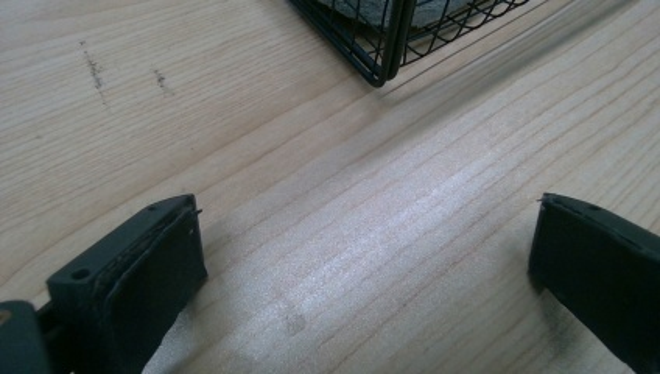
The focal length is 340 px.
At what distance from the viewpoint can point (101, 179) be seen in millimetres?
110

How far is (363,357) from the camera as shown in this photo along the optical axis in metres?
0.086

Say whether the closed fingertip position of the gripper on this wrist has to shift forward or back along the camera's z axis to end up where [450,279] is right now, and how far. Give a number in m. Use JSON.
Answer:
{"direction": "back", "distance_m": 0.019}

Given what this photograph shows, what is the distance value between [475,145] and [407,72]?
0.039 meters

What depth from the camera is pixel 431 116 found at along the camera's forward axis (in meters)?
0.121

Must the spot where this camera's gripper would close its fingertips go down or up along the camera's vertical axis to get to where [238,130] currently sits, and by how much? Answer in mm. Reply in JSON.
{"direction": "up", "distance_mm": 27}

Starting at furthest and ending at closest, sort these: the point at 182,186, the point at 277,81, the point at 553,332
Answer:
the point at 277,81
the point at 182,186
the point at 553,332

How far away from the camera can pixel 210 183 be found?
0.358ft

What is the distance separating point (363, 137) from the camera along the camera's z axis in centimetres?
11.7

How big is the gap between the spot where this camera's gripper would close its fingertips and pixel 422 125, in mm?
38

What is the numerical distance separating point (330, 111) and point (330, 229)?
1.77 inches

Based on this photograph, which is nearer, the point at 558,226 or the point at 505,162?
the point at 558,226

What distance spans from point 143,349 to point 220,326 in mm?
27

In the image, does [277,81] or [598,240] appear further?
[277,81]

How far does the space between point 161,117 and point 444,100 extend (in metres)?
0.103

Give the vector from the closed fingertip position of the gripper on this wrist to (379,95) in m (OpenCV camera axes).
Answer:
(0.008, -0.041, 0.012)

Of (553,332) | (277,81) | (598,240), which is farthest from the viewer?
(277,81)

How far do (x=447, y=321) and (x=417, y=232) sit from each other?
25 millimetres

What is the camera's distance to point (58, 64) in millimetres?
133

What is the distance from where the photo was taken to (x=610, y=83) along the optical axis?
0.128 metres

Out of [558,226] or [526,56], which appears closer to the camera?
[558,226]

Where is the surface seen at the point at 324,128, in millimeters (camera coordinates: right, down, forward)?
(-2, -21, 119)

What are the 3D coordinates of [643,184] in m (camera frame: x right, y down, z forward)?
(0.101, -0.001, 0.108)

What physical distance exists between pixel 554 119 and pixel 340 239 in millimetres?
89

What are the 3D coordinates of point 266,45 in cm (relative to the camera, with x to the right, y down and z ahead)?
(-2.6, -5.8, 13.7)

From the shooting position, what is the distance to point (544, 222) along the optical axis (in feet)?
0.266

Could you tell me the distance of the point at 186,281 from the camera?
0.076 m
